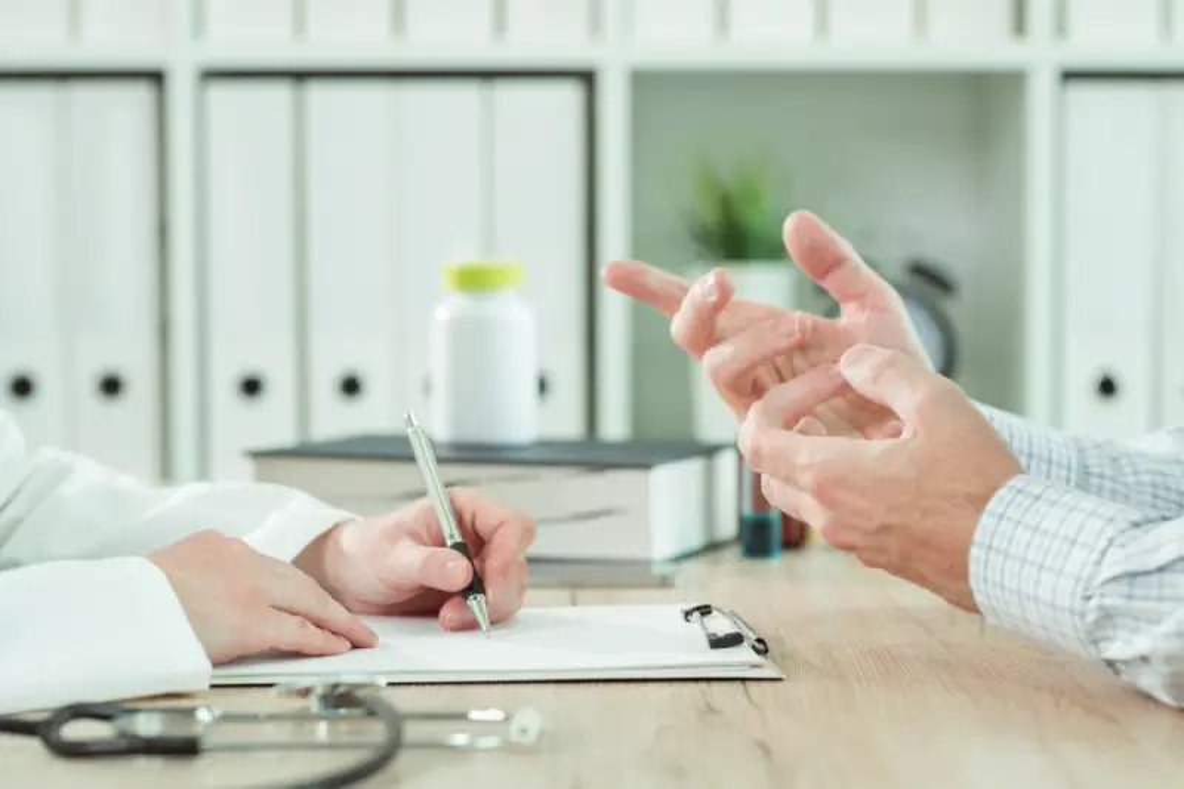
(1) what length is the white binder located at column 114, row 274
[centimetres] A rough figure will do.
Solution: 35
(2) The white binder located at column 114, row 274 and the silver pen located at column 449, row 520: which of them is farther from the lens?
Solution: white binder
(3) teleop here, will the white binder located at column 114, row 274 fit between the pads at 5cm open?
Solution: No
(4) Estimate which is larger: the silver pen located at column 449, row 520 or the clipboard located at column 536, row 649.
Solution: clipboard
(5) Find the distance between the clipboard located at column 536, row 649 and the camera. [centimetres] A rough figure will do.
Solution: 109
